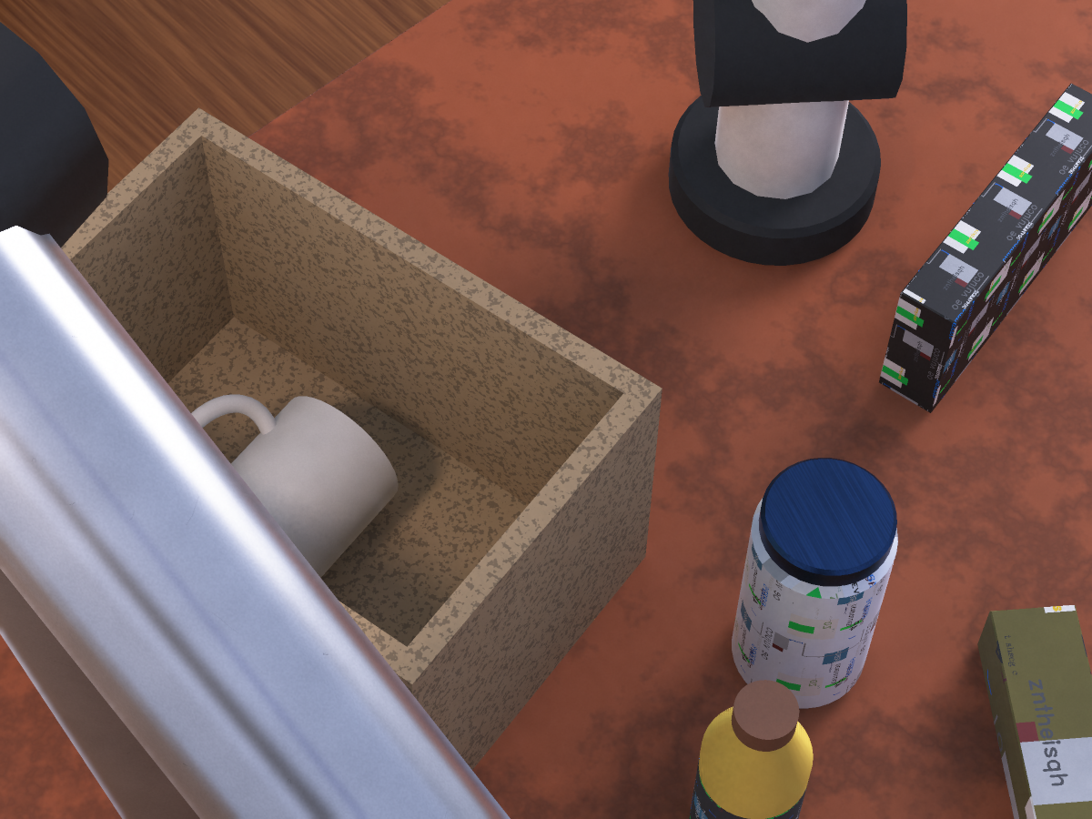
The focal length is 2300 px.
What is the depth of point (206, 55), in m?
2.319
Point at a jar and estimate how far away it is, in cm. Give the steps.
Pixel: (814, 579)
Edges: (745, 562), (882, 601)
Apparent size = √((882 - 745)² + (601 - 562)²) = 142 px
Actual size ≈ 7.0 cm
Depth = focal length · actual size / apparent size = 2300 · 7.0 / 142 = 113.4 cm
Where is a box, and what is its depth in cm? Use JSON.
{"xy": [992, 255], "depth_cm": 127.7}
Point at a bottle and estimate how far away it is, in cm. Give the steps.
Pixel: (753, 758)
Edges: (702, 745), (812, 763)
Apparent size = √((812 - 702)² + (763 - 745)²) = 111 px
Actual size ≈ 5.2 cm
Depth = focal length · actual size / apparent size = 2300 · 5.2 / 111 = 107.7 cm
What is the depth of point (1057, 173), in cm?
130.9
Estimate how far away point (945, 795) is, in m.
1.200
